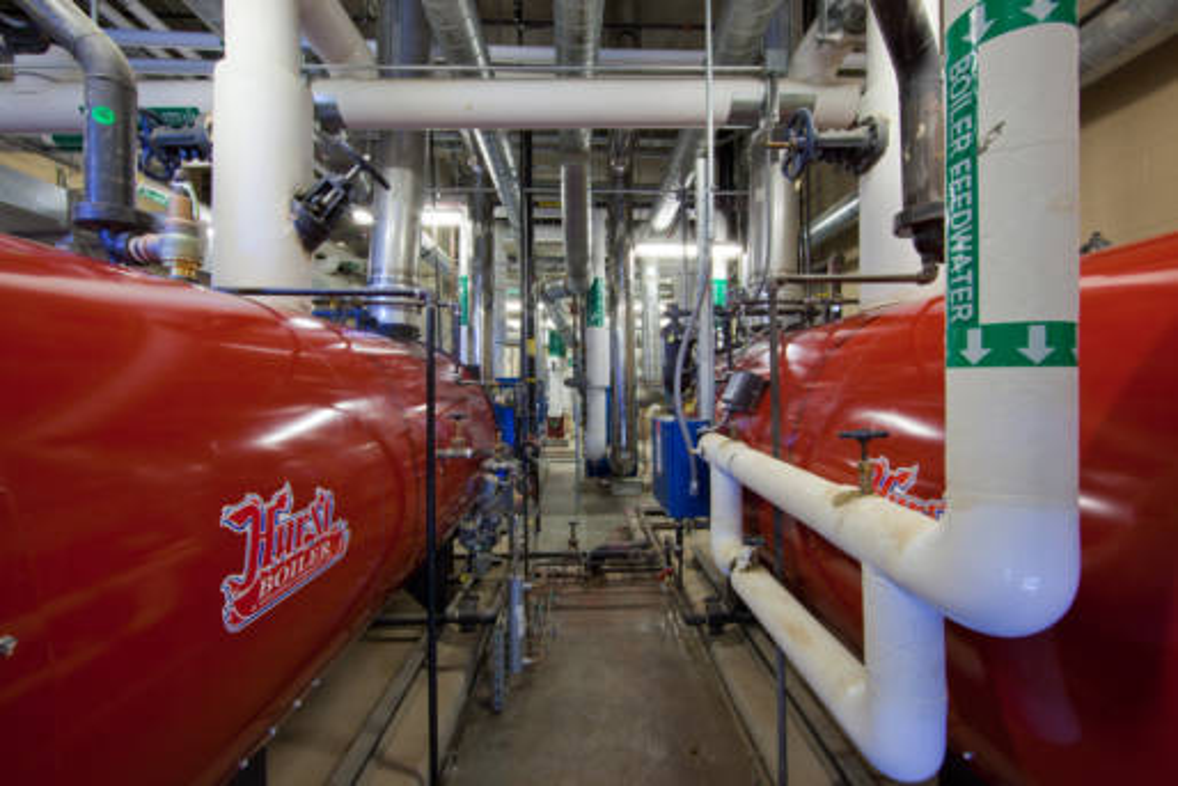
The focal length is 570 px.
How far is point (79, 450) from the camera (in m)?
1.001
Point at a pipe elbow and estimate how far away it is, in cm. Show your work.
Location: (1009, 567)
Edges: (943, 592), (1078, 539)
Span in the image = sqrt((1078 - 943)^2 + (592 - 539)^2) = 145 px
True span: about 25.2 cm
Depth = focal length * true span / span in the image = 570 * 25.2 / 145 = 99.1 cm
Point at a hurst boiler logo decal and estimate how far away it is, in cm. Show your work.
Location: (278, 551)
Edges: (223, 619), (328, 491)
Span in the image = sqrt((328 - 223)^2 + (619 - 491)^2) = 166 px
True span: about 38.0 cm
Depth = focal length * true span / span in the image = 570 * 38.0 / 166 = 130.5 cm
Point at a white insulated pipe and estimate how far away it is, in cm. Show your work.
Location: (574, 104)
Edges: (317, 95), (858, 99)
Span in the image = sqrt((858 - 317)^2 + (99 - 95)^2) = 541 px
True span: about 275.3 cm
Depth = focal length * true span / span in the image = 570 * 275.3 / 541 = 290.1 cm
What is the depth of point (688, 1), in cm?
429.9
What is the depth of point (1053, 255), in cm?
98.1
